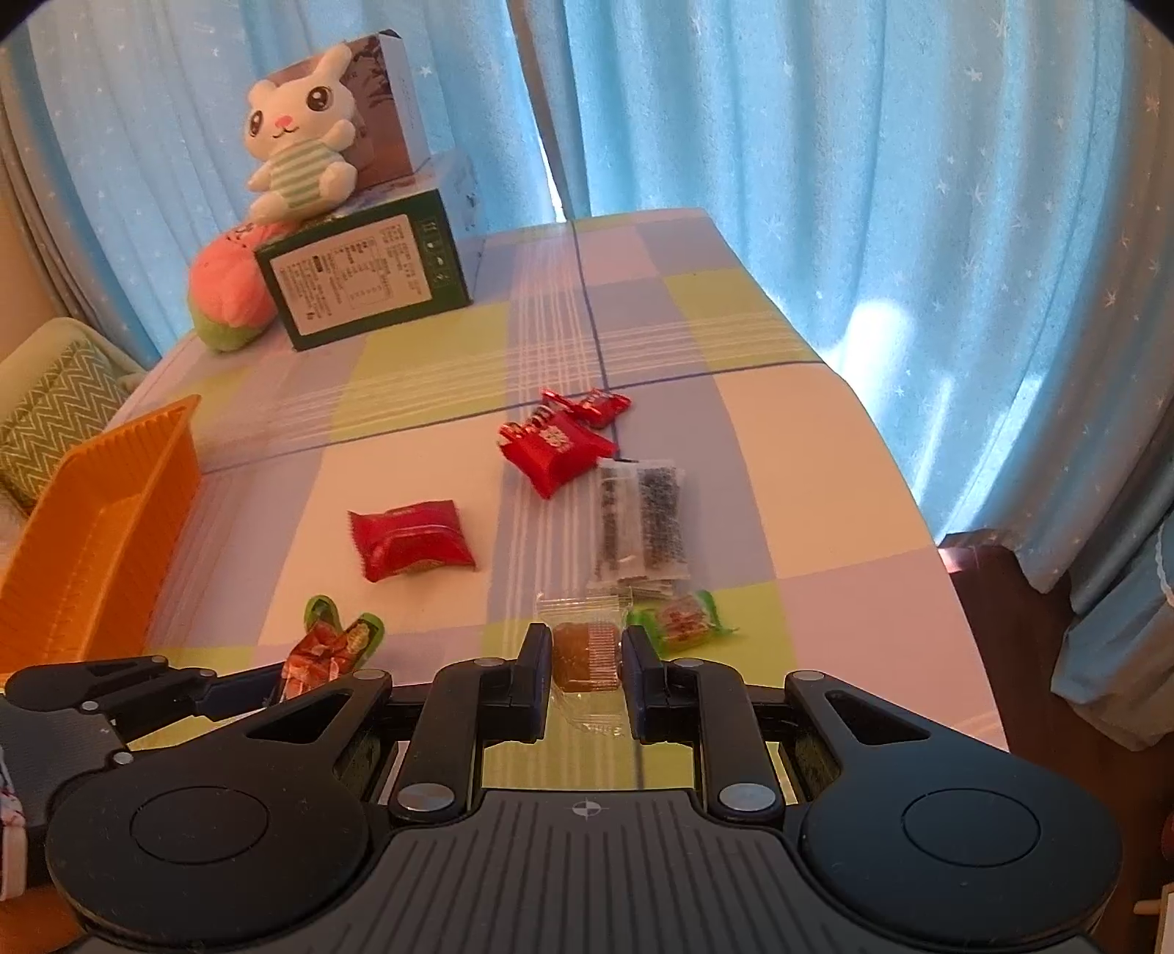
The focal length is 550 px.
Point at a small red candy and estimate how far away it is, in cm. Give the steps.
Location: (413, 538)
Opposite edges: (406, 506), (417, 571)
Span in pixels = √((417 − 406)² + (571 − 506)²) = 66 px
Physical span ≈ 3.7 cm
Depth = focal length × physical span / span in pixels = 550 × 3.7 / 66 = 30.8 cm
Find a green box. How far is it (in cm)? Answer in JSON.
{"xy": [397, 253], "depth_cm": 46.4}
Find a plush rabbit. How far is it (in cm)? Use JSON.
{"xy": [299, 127], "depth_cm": 38.2}
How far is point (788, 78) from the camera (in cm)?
50.8
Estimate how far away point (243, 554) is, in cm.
33.6
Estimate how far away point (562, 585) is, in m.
0.29
